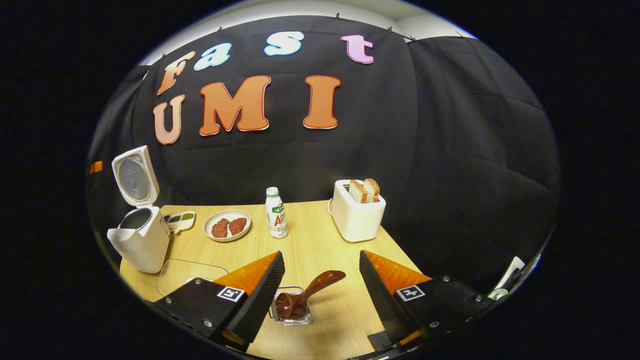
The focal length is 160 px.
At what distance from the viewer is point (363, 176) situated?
2.725ft

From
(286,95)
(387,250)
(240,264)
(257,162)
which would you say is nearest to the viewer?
(240,264)

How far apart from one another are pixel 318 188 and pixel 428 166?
60.0cm

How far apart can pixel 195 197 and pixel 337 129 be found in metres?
0.901

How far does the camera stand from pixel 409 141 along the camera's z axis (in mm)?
772

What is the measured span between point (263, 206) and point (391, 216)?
2.483 ft

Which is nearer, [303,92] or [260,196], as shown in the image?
[303,92]

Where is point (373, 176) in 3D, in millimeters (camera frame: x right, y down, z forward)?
(278, -36, 832)

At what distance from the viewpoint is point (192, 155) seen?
620mm

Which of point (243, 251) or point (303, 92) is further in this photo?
point (303, 92)

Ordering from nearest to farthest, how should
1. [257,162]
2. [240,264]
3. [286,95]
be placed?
[240,264], [286,95], [257,162]

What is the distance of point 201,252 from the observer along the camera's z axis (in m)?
0.372

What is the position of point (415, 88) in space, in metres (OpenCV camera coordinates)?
(0.533, -0.609, 0.643)

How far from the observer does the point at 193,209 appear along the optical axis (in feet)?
2.097

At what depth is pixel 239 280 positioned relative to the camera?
7.9 centimetres

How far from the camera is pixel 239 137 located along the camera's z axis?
643 mm

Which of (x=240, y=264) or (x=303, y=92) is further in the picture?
(x=303, y=92)

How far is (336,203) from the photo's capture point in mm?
575

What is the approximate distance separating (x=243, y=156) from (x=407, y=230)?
3.346 ft

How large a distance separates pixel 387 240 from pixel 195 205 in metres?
1.019

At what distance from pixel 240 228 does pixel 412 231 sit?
893mm

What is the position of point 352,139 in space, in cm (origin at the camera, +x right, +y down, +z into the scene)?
(14.8, -24.1, 74.4)

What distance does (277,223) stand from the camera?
0.477 m
